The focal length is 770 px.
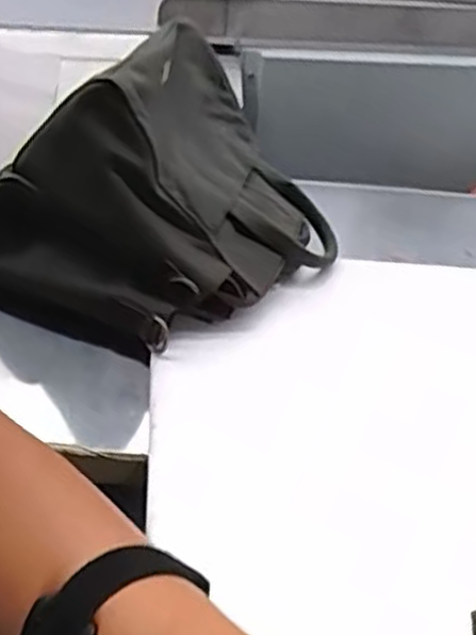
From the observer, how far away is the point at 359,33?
3.964ft

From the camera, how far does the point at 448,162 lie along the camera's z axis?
1.262m

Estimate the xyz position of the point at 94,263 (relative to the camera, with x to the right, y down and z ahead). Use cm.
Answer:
(-11.0, -4.1, 58.6)

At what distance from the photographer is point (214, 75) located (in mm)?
756

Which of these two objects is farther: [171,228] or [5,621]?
[171,228]

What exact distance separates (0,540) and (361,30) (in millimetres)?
1068

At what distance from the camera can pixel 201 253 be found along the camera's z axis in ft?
1.950

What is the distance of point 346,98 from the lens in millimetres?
1218

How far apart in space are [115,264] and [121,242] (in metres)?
0.018

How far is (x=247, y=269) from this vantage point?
61.3 centimetres

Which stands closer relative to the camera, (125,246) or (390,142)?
(125,246)

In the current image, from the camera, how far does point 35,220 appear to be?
1.925ft

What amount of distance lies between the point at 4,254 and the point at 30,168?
7.1cm

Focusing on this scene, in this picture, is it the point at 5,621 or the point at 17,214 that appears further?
the point at 17,214

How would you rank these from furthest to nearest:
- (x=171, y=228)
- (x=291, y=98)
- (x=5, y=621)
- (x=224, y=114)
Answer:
(x=291, y=98) → (x=224, y=114) → (x=171, y=228) → (x=5, y=621)

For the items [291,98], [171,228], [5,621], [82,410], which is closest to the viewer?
[5,621]

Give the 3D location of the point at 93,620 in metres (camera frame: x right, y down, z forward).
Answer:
(-0.053, 0.111, 0.271)

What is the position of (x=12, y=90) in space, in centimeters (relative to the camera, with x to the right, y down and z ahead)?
(-31.9, -32.0, 108.9)

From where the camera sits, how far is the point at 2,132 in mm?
1064

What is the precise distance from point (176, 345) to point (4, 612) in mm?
278

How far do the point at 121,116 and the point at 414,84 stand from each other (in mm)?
723

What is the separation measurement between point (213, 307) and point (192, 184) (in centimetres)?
9.9

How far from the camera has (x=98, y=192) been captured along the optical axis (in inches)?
22.50
